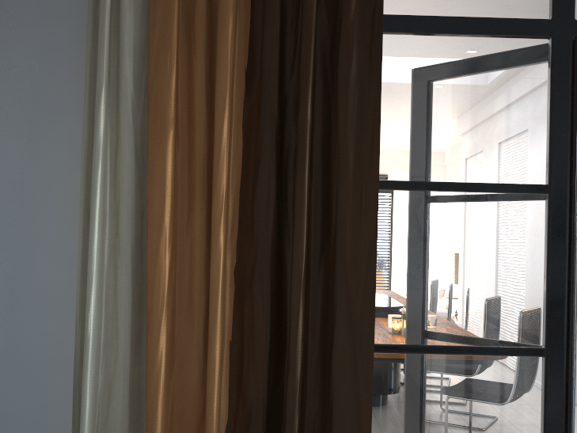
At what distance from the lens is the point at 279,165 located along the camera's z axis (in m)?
1.90

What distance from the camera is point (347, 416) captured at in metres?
1.78

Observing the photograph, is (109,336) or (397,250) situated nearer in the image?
(109,336)

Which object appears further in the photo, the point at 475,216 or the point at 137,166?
the point at 475,216

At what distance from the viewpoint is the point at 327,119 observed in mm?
1889

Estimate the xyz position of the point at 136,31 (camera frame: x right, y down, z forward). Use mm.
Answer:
(-419, -511, 1953)

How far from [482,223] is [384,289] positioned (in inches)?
14.7

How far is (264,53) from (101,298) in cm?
80

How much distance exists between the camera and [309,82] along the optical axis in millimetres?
1850

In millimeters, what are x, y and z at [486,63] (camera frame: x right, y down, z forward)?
(627, -484, 2218)

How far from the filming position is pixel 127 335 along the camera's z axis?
1.90m

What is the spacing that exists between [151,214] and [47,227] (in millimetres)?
336

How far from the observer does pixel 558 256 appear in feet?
7.17

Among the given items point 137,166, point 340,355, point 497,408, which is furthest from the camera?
point 497,408

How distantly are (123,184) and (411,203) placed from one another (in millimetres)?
883

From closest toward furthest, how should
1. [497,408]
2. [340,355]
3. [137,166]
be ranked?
1. [340,355]
2. [137,166]
3. [497,408]

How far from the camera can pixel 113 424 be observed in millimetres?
1896

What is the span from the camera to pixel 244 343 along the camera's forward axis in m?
1.88

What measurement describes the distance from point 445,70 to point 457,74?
4cm

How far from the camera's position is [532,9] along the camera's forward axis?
2.22 metres

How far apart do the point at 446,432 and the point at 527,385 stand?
11.7 inches

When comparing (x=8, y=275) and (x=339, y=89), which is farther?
(x=8, y=275)

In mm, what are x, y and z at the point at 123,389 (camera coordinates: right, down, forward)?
(-444, 468, 1895)
